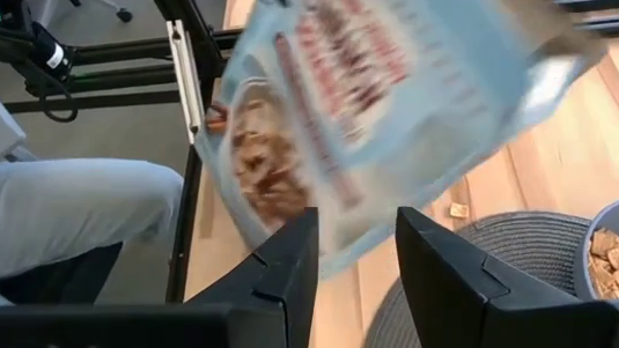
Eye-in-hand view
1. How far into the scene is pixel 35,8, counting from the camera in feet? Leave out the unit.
6.2
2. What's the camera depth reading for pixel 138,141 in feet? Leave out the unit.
5.2
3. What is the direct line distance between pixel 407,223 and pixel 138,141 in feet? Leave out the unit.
5.4
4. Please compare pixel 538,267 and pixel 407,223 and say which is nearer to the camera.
pixel 407,223
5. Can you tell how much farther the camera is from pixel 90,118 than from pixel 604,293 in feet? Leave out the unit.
4.5
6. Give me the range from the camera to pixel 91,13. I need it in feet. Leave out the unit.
6.6
